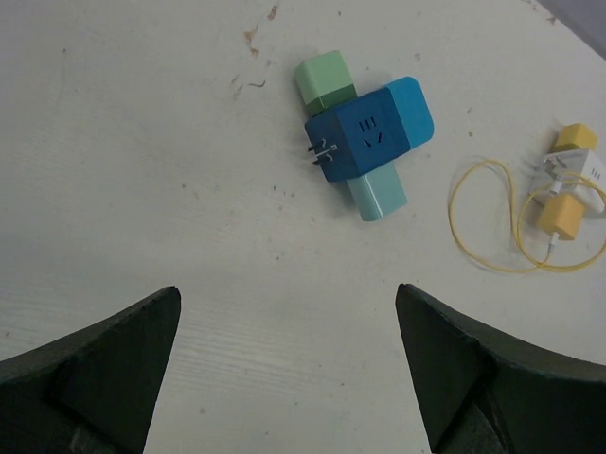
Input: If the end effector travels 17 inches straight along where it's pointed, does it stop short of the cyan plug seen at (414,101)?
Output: no
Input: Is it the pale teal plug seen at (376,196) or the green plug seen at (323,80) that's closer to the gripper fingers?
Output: The pale teal plug is nearer.
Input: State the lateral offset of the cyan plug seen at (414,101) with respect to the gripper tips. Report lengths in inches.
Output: 4.3 inches right to line up with the cyan plug seen at (414,101).
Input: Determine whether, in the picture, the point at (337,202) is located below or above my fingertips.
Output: In the picture, the point at (337,202) is above the fingertips.
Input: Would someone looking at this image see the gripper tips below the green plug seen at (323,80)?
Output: Yes.
